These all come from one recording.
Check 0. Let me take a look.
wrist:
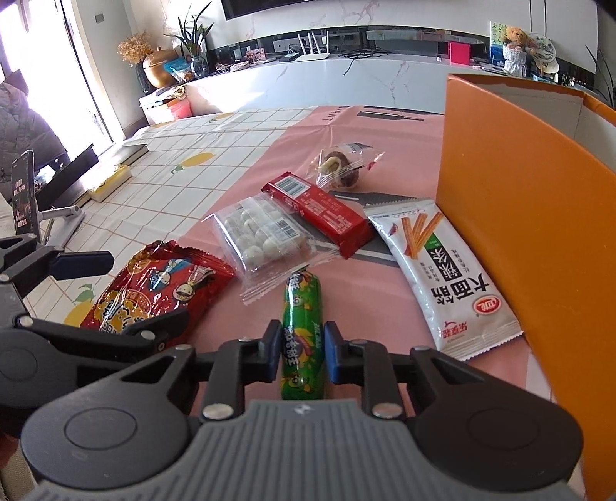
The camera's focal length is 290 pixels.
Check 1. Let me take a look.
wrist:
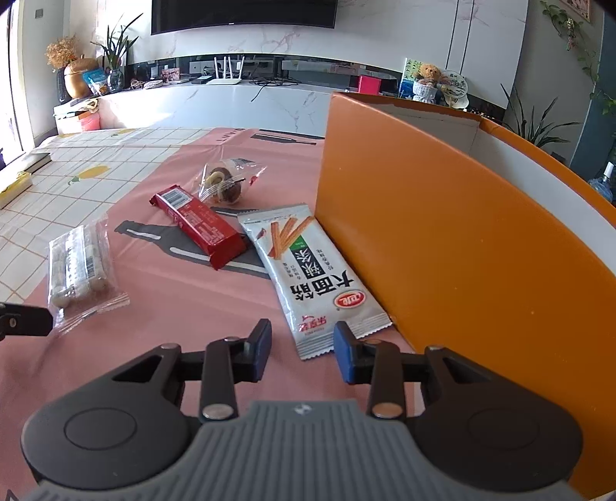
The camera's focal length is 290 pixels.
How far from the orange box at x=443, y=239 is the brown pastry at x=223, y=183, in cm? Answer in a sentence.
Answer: A straight line from the brown pastry at x=223, y=183 to the orange box at x=443, y=239 would be 18.6 centimeters long.
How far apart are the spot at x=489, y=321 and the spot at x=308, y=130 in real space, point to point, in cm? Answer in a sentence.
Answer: As the crow flies, the spot at x=489, y=321 to the spot at x=308, y=130 is 160.6 centimeters.
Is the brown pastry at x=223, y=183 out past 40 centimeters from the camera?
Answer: no
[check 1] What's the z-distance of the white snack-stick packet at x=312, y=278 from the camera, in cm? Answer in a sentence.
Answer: The z-distance from the camera to the white snack-stick packet at x=312, y=278 is 19.3 centimeters.
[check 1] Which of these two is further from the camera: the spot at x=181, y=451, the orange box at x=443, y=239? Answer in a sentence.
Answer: Seen from the camera, of the spot at x=181, y=451 and the orange box at x=443, y=239 the further one is the orange box at x=443, y=239.
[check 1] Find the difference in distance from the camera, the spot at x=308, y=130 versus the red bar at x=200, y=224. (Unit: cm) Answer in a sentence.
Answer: The difference in camera distance, the spot at x=308, y=130 minus the red bar at x=200, y=224, is 130.5 centimeters.
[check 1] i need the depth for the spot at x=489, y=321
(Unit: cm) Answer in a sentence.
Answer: The camera sees the spot at x=489, y=321 at a depth of 11.5 centimeters.
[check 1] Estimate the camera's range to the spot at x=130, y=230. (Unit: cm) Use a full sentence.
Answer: The camera's distance to the spot at x=130, y=230 comes out to 22.8 centimeters.
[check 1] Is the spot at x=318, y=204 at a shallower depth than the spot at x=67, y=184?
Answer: yes
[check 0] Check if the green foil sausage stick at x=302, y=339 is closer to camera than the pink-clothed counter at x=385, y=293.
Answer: yes
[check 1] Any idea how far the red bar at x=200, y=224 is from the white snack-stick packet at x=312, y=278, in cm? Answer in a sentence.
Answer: Going straight from the red bar at x=200, y=224 to the white snack-stick packet at x=312, y=278 covers 10.0 centimeters.
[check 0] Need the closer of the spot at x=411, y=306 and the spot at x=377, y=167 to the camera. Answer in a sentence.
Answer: Comparing the spot at x=411, y=306 and the spot at x=377, y=167, the smaller distance from the camera belongs to the spot at x=411, y=306.
